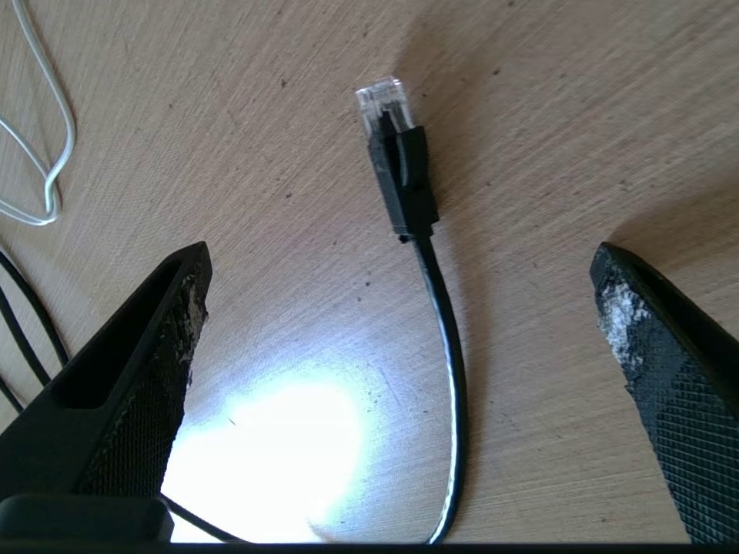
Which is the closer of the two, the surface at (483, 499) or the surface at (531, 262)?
the surface at (531, 262)
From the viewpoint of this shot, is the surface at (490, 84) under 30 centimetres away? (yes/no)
yes
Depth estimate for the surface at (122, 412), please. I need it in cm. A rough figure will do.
7 centimetres
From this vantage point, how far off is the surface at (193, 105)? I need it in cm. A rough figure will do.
18 centimetres
